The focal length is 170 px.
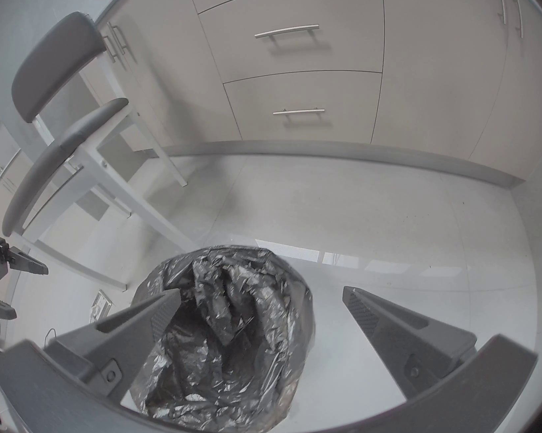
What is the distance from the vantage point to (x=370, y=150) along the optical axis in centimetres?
55.2

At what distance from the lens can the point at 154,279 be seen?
0.193 m

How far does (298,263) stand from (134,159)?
1139 mm

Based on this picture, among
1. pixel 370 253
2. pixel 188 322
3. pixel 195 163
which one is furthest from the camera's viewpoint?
pixel 195 163

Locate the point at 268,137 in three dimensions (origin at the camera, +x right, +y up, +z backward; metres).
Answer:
(-0.005, 0.280, -0.574)

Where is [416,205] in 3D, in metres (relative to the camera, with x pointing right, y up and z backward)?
(0.468, 0.027, -0.457)

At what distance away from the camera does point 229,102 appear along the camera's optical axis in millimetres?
484

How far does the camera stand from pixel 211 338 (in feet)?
0.790

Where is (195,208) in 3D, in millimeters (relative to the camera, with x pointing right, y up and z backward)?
(-286, 29, -615)

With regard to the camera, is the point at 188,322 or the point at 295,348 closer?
the point at 295,348

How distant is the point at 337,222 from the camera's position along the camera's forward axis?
48.4 cm

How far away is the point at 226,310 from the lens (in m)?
0.201

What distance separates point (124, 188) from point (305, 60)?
19.78 inches

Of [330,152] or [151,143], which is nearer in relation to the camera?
[151,143]

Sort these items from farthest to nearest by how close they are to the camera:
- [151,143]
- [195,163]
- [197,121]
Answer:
[195,163] > [197,121] > [151,143]

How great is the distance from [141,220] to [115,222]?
0.692ft

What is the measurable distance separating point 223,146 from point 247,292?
718 mm

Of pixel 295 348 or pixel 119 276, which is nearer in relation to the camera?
pixel 295 348

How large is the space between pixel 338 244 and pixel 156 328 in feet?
1.486

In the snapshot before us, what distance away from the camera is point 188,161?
812 mm

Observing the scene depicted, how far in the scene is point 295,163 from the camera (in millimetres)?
651

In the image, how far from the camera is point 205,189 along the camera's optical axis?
665mm

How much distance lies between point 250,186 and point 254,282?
481mm
